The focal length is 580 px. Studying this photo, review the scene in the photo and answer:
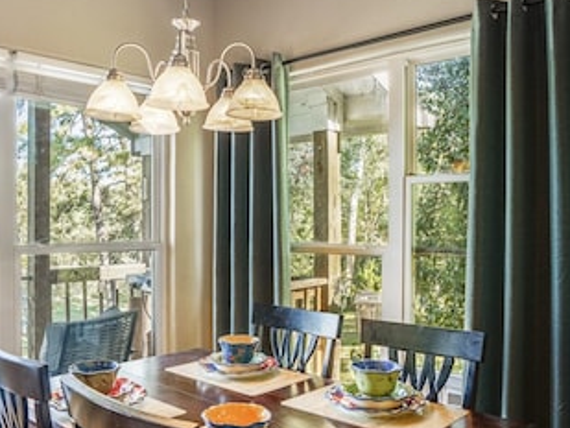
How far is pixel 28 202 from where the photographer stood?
265 cm

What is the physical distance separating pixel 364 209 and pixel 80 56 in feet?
5.01

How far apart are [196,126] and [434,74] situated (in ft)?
4.46

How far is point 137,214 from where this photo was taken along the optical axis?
3.13 metres

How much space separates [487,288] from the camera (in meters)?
2.16

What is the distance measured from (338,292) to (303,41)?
126 centimetres

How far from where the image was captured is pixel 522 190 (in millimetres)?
2077

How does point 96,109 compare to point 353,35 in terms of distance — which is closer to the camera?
point 96,109

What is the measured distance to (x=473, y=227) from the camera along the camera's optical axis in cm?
218

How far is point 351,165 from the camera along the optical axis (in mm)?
2825

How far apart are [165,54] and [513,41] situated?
176 cm

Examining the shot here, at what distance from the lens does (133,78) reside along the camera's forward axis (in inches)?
117

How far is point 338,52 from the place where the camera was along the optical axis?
275 centimetres

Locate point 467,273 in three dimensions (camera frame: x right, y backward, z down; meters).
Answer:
(0.68, -2.20, 0.22)

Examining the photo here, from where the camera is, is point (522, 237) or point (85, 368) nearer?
point (85, 368)

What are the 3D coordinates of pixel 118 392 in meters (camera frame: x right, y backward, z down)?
(-0.47, -1.61, 0.50)

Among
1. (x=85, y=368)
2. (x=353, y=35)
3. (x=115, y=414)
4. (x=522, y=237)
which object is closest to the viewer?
(x=115, y=414)

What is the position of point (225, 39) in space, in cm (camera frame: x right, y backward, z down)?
(-34, -328, -99)

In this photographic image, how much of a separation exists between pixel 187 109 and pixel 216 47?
1868mm

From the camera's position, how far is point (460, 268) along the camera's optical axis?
2438mm

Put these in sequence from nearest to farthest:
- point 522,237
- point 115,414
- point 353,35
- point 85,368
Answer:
1. point 115,414
2. point 85,368
3. point 522,237
4. point 353,35

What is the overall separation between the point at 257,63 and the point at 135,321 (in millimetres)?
1507
